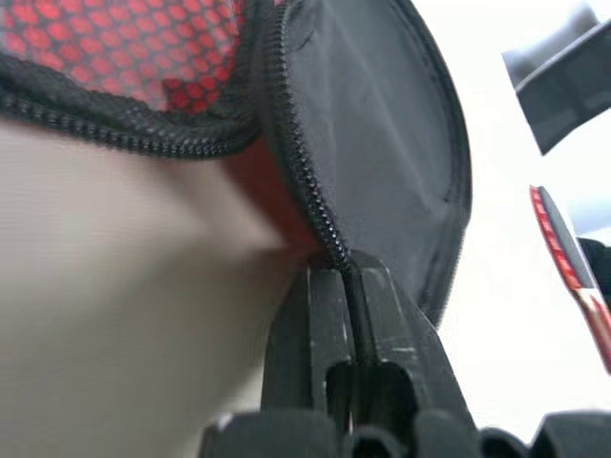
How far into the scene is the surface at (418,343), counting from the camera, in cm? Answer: 6.4
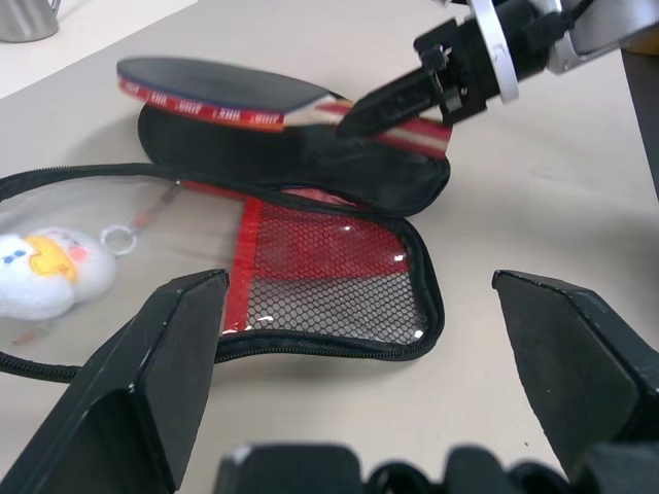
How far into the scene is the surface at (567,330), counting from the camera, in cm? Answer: 7.4
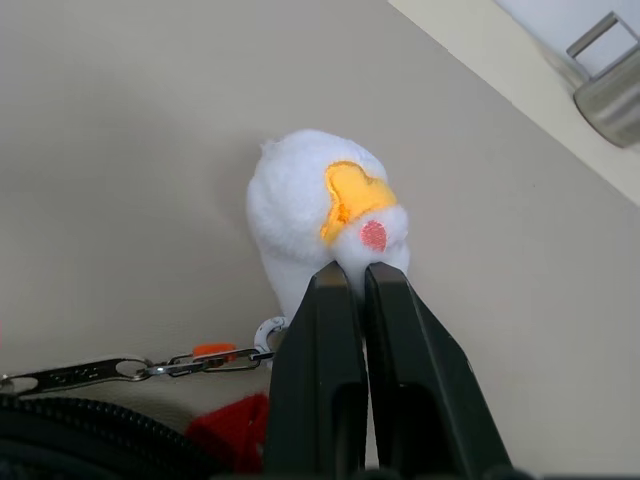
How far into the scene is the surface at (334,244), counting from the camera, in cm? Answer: 9.6
